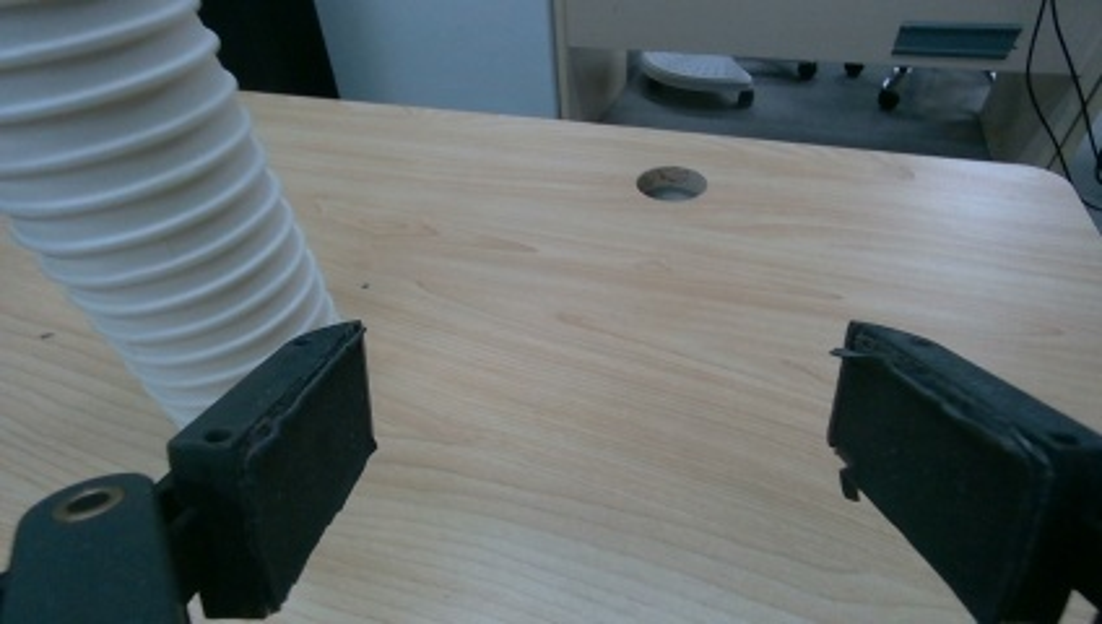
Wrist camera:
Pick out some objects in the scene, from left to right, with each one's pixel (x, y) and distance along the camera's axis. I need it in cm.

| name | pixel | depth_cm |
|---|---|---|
| white ribbed plastic cup | [133, 170] | 17.5 |
| office chair | [716, 74] | 184.9 |
| office chair | [890, 97] | 173.5 |

